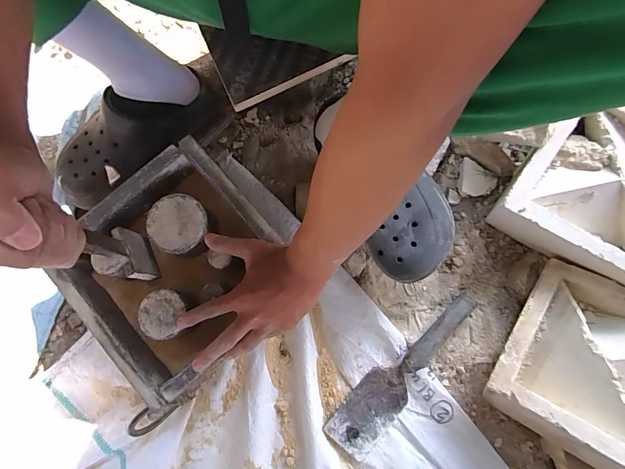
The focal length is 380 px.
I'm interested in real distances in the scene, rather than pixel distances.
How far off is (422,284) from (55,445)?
54.9 centimetres

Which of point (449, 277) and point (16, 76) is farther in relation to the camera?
point (449, 277)

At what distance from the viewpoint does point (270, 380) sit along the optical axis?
1.773ft

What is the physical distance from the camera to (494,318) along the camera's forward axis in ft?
1.776

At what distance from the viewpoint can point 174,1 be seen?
39.0 centimetres

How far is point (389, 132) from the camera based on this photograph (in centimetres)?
18.8

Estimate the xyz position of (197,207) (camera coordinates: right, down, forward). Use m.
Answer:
(-0.144, -0.034, 0.463)

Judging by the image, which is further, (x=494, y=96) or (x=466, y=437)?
(x=466, y=437)

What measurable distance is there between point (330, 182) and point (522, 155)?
1.557 ft

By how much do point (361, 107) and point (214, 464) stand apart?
0.522 metres

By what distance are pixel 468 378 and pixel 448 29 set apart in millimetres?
504

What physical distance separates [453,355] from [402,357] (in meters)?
0.072

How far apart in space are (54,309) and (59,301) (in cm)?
1.3

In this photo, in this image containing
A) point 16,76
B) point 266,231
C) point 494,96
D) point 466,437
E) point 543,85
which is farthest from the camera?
point 466,437

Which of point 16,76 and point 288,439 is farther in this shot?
point 288,439

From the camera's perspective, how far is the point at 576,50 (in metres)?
0.172

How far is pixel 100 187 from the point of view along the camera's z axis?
0.530 m

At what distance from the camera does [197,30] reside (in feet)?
2.150

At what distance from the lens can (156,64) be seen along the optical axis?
512 millimetres

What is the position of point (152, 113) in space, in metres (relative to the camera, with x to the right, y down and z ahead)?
(-0.226, -0.171, 0.523)

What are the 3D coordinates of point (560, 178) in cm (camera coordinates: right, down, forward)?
(32.5, -7.3, 50.2)

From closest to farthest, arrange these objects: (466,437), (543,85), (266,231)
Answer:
1. (543,85)
2. (266,231)
3. (466,437)

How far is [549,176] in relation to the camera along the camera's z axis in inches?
19.94
